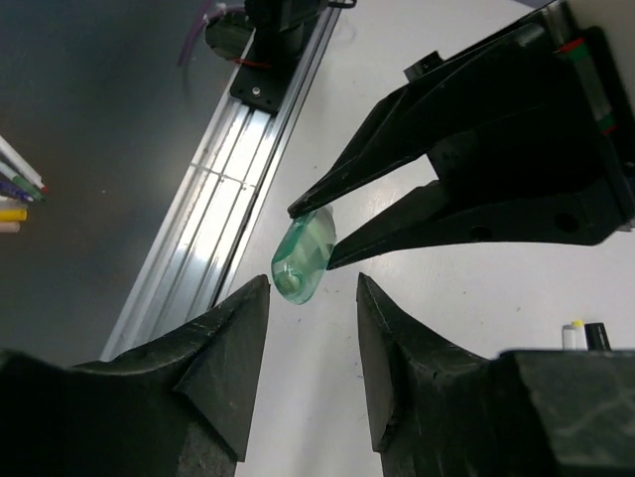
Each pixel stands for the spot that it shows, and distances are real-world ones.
pixel 96,233 ↔ pixel 442,75 distance:
442 mm
depth excess of pixel 213,76 over pixel 532,232:
387 mm
pixel 307,135 distance from viewpoint:
527 mm
depth excess of pixel 96,233 over pixel 442,75:
306 mm
